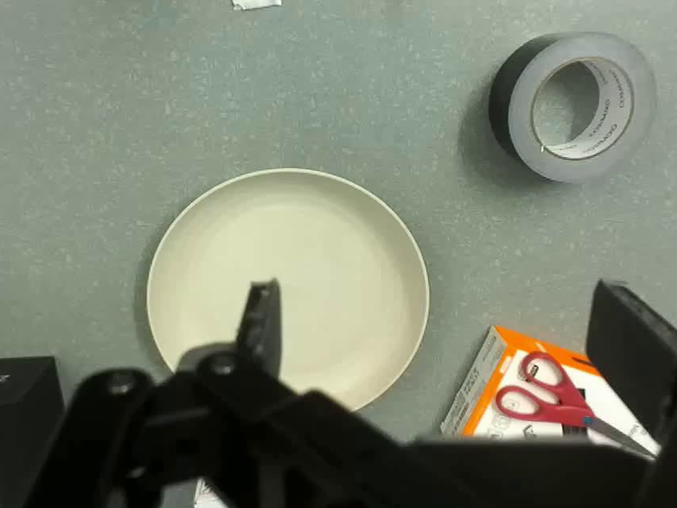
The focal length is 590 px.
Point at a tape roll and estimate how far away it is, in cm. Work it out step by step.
Position in the image: (574, 160)
Opposite edges: (572, 33), (572, 181)
Apparent size = 181 - 33 = 148 px
Physical size ≈ 12.0 cm
Depth = focal length * physical size / apparent size = 590 * 12.0 / 148 = 47.8 cm
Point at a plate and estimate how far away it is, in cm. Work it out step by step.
Position in the image: (294, 226)
Opposite edges: (157, 250), (427, 310)
Apparent size = sqrt((427 - 157)^2 + (310 - 250)^2) = 277 px
Physical size ≈ 24.9 cm
Depth = focal length * physical size / apparent size = 590 * 24.9 / 277 = 53.0 cm
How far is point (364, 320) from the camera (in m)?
0.561
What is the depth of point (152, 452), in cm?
11.0
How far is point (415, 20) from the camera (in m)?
0.484
